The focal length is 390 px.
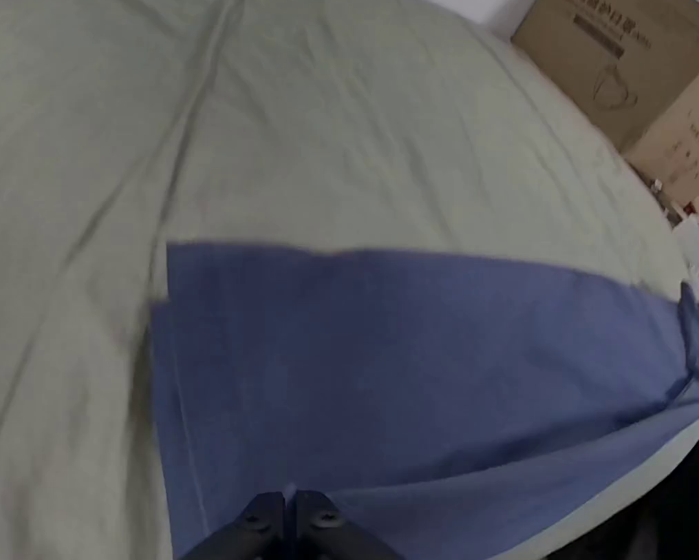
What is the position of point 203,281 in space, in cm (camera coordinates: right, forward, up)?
(-6.6, 17.1, 0.0)

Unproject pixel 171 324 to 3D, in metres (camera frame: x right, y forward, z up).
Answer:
(-0.075, 0.153, -0.018)

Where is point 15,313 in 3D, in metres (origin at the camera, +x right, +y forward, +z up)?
(-0.144, 0.128, -0.010)

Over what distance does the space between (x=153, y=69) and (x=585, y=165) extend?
1.987 ft

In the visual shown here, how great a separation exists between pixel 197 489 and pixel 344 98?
1.051ft

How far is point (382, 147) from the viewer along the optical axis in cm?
30.2

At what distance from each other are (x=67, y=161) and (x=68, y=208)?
41mm

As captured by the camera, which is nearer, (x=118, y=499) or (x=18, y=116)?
(x=118, y=499)

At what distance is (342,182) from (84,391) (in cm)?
19.5

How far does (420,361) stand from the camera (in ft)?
0.648

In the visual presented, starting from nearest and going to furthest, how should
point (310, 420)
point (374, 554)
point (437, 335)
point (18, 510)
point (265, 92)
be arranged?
1. point (374, 554)
2. point (18, 510)
3. point (310, 420)
4. point (437, 335)
5. point (265, 92)

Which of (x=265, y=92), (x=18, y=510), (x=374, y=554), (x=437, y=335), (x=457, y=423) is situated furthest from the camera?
(x=265, y=92)

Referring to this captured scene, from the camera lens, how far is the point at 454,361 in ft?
0.681

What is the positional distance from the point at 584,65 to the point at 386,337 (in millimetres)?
1132

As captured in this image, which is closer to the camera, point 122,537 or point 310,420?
point 122,537

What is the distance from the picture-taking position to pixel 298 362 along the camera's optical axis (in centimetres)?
17.0

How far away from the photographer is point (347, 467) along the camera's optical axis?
0.150 meters

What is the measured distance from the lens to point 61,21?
280 mm

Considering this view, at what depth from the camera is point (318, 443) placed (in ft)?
0.498

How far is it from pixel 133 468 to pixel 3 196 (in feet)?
0.544

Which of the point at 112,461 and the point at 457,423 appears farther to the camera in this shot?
the point at 457,423

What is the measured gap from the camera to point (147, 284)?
0.529 ft

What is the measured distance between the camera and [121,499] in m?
0.109
